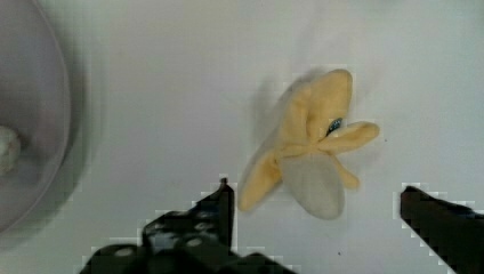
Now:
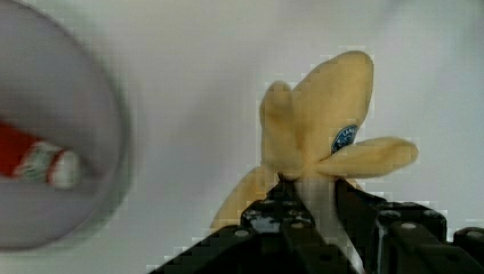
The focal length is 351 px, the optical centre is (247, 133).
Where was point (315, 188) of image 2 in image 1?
moved
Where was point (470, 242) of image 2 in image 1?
on the gripper
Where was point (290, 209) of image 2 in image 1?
on the gripper
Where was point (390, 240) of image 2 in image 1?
on the gripper
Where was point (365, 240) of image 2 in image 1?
on the gripper
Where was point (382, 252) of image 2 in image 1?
on the gripper
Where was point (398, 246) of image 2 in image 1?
on the gripper
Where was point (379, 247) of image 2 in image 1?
on the gripper
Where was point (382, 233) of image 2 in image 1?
on the gripper
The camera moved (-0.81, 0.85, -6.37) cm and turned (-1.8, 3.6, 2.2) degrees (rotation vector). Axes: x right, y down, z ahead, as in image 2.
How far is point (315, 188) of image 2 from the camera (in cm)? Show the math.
In image 1: it moved, so can't triangulate
Depth ~ 15.5 cm
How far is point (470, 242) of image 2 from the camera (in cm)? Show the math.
In image 1: it moves with the camera, so can't triangulate
Depth ~ 10.7 cm
